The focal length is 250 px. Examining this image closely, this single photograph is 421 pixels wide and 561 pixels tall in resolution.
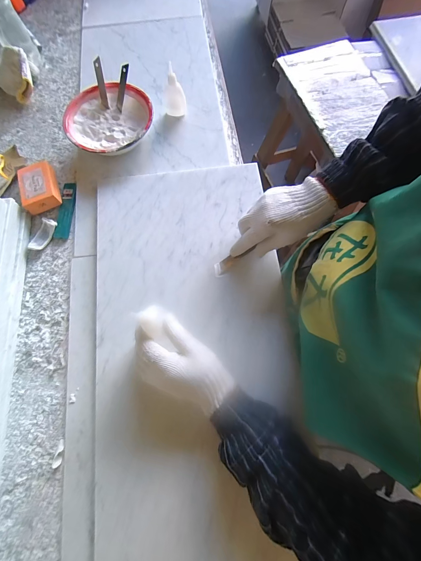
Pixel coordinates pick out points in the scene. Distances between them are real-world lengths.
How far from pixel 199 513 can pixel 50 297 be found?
384 mm

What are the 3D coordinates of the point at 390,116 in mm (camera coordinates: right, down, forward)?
(212, -194, 301)

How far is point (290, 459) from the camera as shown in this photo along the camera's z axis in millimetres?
280

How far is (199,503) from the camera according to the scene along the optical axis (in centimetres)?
34.6

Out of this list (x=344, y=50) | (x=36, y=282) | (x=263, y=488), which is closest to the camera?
(x=263, y=488)

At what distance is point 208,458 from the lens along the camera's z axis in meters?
0.365

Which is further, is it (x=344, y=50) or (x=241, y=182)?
(x=344, y=50)

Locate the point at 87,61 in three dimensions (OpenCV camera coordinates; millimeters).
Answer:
(-290, -517, 555)

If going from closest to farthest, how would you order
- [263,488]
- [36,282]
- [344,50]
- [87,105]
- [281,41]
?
[263,488] < [36,282] < [87,105] < [344,50] < [281,41]

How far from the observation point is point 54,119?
0.518 metres

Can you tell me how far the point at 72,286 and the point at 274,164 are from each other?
1.167 m

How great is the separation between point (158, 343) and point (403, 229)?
274 millimetres

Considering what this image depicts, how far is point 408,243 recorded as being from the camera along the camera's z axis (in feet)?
0.640

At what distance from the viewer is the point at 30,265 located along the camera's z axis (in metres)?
0.437

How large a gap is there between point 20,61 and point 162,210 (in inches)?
18.12

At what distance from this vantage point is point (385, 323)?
0.632 ft

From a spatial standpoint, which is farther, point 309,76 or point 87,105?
point 309,76

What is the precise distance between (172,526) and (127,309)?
28.6 cm

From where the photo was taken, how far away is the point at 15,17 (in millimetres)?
482

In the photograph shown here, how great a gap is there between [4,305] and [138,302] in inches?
8.28

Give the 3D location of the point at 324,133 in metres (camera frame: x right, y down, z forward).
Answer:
(0.318, -0.418, 0.713)

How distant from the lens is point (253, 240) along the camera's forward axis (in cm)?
36.3

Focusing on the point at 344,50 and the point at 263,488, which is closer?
the point at 263,488
